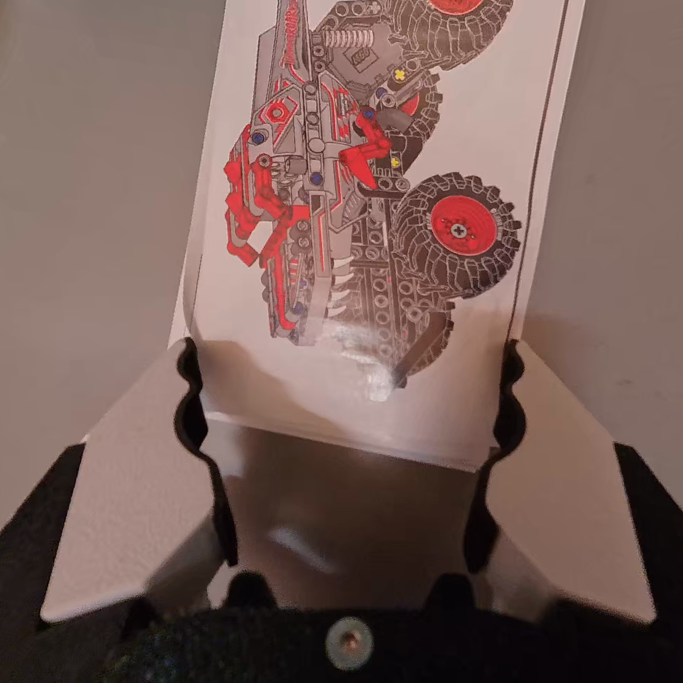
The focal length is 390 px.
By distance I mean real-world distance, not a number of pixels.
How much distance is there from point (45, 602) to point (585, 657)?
0.08 meters

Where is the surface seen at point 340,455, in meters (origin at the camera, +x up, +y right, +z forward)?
(-0.045, 0.000, 0.146)

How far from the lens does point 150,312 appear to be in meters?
0.16

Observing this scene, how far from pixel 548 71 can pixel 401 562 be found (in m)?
0.19

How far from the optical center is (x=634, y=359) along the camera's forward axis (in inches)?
5.54

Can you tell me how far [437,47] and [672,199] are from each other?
4.07 inches

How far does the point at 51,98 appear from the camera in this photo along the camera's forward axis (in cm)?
17.4

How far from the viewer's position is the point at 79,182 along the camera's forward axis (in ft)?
0.56

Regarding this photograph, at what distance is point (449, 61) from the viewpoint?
153 millimetres

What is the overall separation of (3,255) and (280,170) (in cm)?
12.0

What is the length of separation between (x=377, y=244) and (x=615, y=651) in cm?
13.0

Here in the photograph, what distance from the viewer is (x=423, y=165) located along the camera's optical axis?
151mm

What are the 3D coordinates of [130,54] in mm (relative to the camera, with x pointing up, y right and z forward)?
(114, -85, 173)

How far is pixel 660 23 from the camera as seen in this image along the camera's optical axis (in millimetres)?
153

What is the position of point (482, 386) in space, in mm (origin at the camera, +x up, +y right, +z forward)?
(-18, 53, 143)

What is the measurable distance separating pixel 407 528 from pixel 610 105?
0.578 ft

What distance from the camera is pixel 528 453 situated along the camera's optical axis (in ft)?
0.27

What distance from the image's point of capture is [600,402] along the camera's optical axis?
0.14 m
